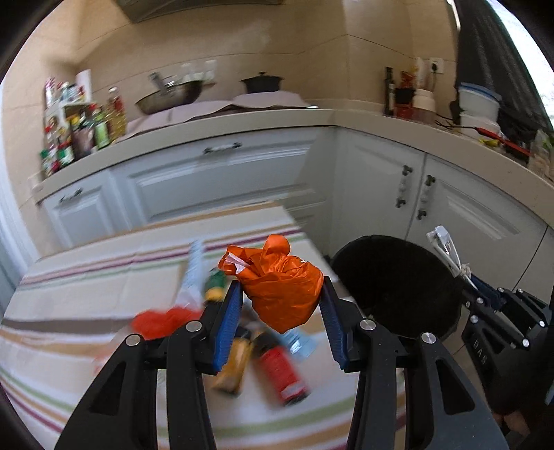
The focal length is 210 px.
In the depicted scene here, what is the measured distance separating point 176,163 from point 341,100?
2.339ft

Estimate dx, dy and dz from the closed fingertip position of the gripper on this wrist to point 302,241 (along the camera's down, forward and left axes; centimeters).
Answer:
(-2.1, 19.5, -3.4)

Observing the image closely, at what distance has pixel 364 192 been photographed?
26.43 inches

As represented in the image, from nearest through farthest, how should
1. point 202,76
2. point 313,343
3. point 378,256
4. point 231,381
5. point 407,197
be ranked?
point 231,381 < point 313,343 < point 378,256 < point 407,197 < point 202,76

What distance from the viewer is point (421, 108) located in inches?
24.68

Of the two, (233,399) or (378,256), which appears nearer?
(233,399)

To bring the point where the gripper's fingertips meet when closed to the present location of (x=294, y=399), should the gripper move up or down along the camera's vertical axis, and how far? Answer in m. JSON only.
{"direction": "down", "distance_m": 0.093}

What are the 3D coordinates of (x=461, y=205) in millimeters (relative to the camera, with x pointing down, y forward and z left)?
(-60, 336, -399)

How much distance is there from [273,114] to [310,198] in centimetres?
36.9

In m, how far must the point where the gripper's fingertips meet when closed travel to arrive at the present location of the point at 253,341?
0.084

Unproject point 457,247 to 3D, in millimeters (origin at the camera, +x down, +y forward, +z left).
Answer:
(34, 362, -411)

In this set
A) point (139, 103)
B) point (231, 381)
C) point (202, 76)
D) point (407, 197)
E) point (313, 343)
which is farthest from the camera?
point (202, 76)

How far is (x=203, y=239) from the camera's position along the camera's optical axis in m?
0.343

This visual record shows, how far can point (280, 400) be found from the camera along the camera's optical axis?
0.139 meters

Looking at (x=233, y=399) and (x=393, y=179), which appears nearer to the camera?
(x=233, y=399)

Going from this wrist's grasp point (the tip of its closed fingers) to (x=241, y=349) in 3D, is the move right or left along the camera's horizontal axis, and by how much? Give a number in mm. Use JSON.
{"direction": "left", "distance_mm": 33}

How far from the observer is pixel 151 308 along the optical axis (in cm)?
22.1

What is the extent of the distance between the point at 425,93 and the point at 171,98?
101.9 centimetres

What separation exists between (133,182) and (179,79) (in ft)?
2.128

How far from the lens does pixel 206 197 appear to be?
69.1cm

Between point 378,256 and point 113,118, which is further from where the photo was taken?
point 113,118

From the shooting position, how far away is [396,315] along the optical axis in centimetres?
43.5

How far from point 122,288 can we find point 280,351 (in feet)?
0.826

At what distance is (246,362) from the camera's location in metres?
0.163

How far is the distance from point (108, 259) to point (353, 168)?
29.50 inches

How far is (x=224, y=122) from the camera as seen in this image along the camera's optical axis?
568mm

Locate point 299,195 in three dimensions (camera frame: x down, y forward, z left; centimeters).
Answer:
(-14.4, 82.3, -7.8)
